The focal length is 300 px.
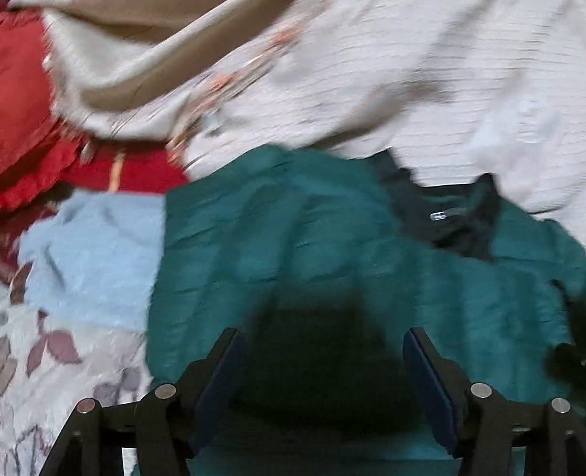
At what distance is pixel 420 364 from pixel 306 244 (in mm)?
124

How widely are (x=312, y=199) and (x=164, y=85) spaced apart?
24.8 cm

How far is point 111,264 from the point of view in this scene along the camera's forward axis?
233 millimetres

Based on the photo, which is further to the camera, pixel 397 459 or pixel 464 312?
pixel 464 312

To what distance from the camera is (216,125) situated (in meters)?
0.29

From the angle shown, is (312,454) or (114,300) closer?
(312,454)

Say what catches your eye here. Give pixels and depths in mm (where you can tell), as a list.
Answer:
- cream blanket [421, 55]: 235 mm
- flowered bed cover [5, 365]

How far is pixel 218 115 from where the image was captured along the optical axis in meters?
0.28

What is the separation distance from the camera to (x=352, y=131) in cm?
28.8

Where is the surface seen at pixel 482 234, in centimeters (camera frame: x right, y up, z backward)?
(18.7, 0.6, -25.0)

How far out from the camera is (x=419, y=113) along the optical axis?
0.978 ft

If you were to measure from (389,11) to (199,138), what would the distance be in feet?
0.79

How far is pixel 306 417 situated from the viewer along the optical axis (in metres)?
0.14

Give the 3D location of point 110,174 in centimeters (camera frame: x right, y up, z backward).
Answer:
(-23.4, 8.3, -31.9)

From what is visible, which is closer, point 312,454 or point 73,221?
point 312,454

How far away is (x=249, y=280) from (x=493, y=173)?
30.9 cm

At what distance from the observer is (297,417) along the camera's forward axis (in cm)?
14.5

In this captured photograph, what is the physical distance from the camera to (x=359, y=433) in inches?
5.56
